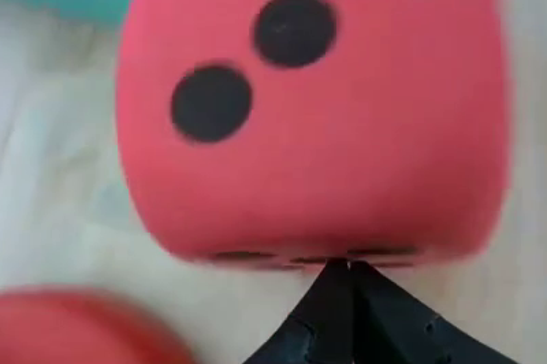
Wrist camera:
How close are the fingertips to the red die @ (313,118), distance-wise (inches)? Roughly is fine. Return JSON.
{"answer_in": 2}
